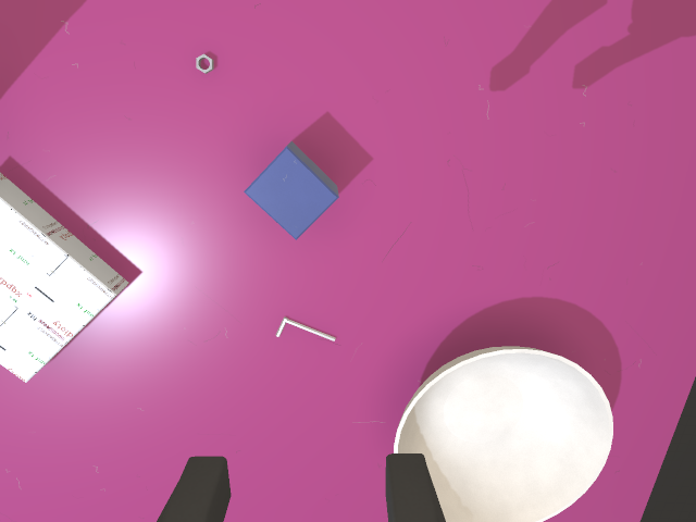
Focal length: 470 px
Operator: For alignment with the nut, would you move the gripper left or right?
Robot: left
Operator: Give the horizontal offset in the image from the fingertips to the hex key. I need it in millimeters. Roughly is fine. Use signs: + is left.
Robot: 22
Operator: What side-to-side motion aligns the claw with pixel (148, 20) in millimeters? Roughly is fine. Use signs: + is left.
Robot: 111
Operator: Tell me how far the end effector's fingertips are from the box at (44, 284). I need it in millimeters. Roughly is fine.
Robot: 279
